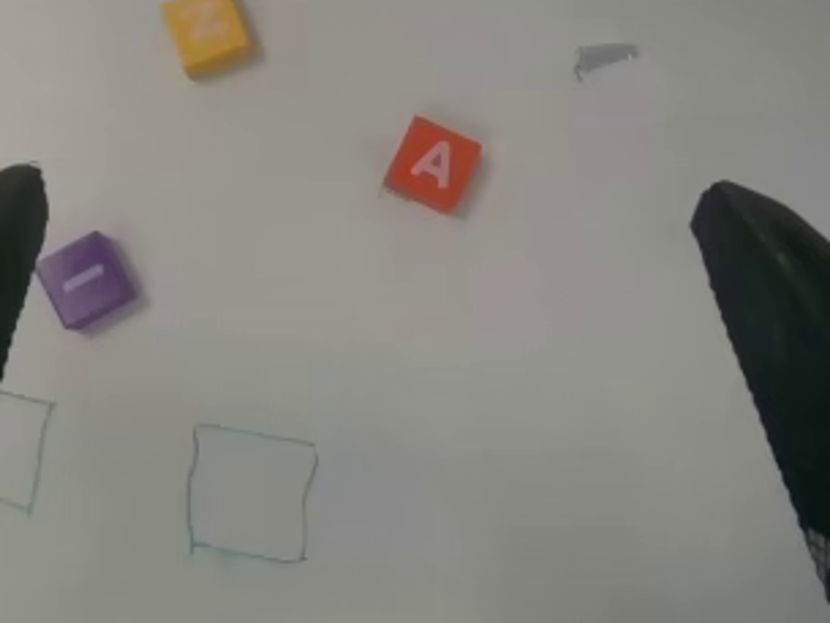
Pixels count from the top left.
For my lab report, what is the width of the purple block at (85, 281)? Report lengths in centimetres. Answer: Something like 3.1 cm.
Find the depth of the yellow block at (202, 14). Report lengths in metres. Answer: About 0.366 m.
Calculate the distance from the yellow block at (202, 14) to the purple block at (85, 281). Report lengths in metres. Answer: About 0.119 m, straight-line.
